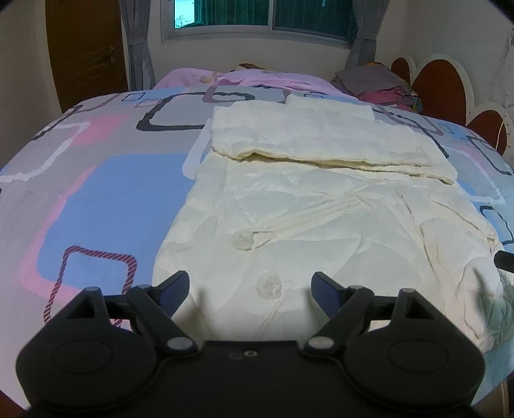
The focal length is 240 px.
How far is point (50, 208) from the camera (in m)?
0.272
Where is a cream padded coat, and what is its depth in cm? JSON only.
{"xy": [305, 205], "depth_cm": 26.8}
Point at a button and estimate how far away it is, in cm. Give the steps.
Location: (269, 284)
Edge pixels: (255, 286), (282, 286)
Size in the image = 282 − 255 = 27 px
Real size ≈ 2.2 cm
Depth = focal length × real size ÷ size in the image = 240 × 2.2 ÷ 27 = 19.6 cm
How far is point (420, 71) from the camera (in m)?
1.241
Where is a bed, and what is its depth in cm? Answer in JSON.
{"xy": [96, 180], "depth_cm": 32.6}
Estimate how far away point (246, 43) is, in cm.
155.9
